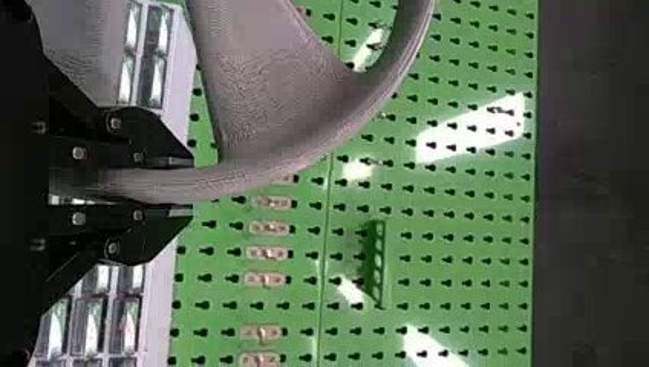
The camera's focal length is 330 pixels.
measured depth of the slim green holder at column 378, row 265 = 63.5 centimeters
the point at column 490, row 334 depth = 72.6 centimeters
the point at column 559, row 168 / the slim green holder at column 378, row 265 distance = 59.7 centimeters
